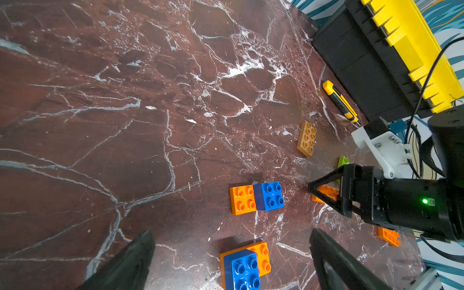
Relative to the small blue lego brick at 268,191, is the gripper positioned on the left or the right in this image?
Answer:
Left
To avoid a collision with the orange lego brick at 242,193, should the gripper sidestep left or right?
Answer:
Left
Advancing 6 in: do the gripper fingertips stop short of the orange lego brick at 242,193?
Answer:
No
